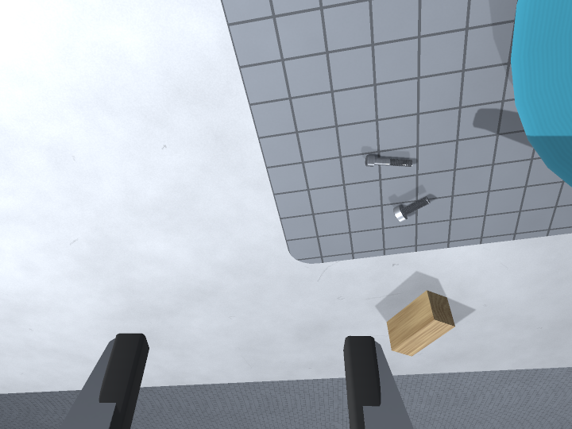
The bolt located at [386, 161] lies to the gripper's right.
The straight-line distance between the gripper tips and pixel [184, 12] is 15.2 centimeters.
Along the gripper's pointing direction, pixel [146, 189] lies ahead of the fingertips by 14.9 centimeters.
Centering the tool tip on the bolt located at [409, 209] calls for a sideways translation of 8.0 centimeters right.
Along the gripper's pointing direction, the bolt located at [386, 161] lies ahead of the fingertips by 14.6 centimeters.
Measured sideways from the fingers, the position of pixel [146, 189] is 7.2 centimeters left.
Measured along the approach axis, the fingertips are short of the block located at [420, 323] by 13.5 centimeters.
